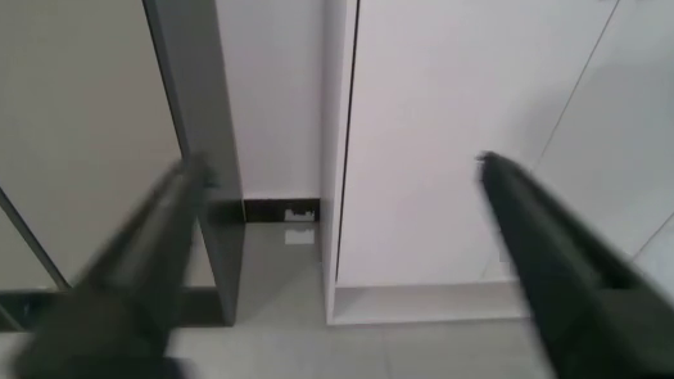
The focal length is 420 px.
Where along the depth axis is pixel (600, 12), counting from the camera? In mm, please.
About 326 mm.
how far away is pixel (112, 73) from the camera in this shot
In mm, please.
About 331 mm from the camera.
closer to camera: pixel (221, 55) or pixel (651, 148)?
Closer: pixel (651, 148)
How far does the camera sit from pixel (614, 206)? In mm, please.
Roughly 494 mm from the viewpoint.
